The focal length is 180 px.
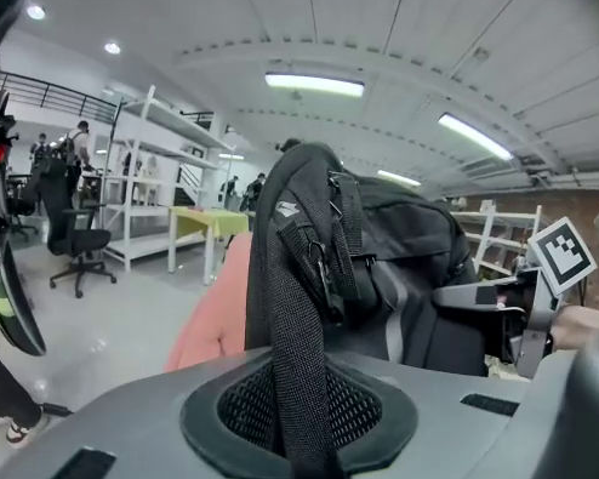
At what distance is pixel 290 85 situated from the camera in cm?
202.5

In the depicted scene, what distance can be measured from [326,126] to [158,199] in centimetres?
500.3

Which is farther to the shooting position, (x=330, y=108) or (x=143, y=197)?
(x=143, y=197)

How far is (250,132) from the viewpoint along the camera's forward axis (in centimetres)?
451.0

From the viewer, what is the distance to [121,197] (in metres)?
3.84

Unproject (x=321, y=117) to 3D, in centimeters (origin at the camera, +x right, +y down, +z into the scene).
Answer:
(46.0, -243.3, 332.4)

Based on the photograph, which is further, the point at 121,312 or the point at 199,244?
the point at 199,244

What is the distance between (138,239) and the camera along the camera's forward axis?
207.4 cm

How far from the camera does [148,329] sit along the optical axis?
99.7cm

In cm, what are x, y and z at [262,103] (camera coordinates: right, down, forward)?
(-68.8, -268.9, 317.1)

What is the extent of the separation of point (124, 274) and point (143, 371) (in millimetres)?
1342

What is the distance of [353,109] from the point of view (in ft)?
9.25

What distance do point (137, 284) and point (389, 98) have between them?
395.0cm

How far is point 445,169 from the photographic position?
376.3cm

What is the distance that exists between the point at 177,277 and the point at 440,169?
18.883 feet

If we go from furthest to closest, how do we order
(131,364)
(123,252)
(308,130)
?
(308,130)
(123,252)
(131,364)

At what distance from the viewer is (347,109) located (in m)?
2.86
